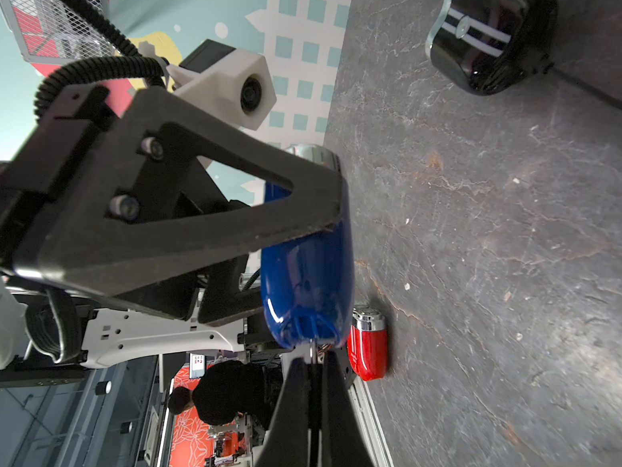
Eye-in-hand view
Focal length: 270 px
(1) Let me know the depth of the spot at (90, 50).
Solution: 0.330m.
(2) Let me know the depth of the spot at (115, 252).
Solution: 0.072m.
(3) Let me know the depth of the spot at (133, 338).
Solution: 0.342m.
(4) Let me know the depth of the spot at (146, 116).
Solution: 0.087m.
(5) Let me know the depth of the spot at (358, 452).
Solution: 0.061m.
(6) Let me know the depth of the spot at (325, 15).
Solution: 0.470m.
